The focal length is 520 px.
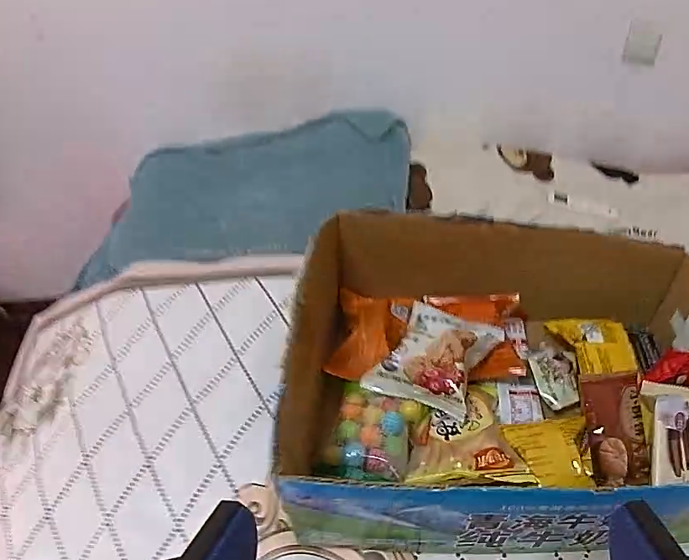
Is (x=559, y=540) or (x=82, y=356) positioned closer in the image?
(x=559, y=540)

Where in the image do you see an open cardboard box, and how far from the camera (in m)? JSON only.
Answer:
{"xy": [494, 251], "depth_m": 0.445}

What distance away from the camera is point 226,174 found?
125.9 cm

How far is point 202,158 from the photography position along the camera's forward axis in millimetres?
1297

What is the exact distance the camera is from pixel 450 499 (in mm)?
251

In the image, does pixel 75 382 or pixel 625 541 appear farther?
pixel 75 382

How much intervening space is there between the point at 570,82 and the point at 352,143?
0.531 metres

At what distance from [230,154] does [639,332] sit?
43.28 inches

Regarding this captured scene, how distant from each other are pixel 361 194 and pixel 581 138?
56.2 centimetres

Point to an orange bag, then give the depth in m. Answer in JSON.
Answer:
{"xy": [364, 331], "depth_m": 0.434}

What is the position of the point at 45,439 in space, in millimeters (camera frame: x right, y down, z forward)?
(-306, 142, 436)

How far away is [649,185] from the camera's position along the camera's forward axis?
105.8 centimetres

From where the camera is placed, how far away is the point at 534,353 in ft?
1.370

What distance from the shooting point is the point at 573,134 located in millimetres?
1146

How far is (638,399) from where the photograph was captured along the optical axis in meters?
0.346

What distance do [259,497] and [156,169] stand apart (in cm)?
115.0

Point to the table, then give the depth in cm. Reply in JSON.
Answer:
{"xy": [91, 415], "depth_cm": 44.3}

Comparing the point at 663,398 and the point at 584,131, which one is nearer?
the point at 663,398

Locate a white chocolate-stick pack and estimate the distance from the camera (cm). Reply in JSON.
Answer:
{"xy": [683, 436], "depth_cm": 31.7}

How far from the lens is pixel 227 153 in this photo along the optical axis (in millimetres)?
1287

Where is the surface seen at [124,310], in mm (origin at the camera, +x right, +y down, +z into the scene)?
(-245, 25, 534)

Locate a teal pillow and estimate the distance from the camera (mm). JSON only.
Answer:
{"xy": [268, 188], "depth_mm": 1214}
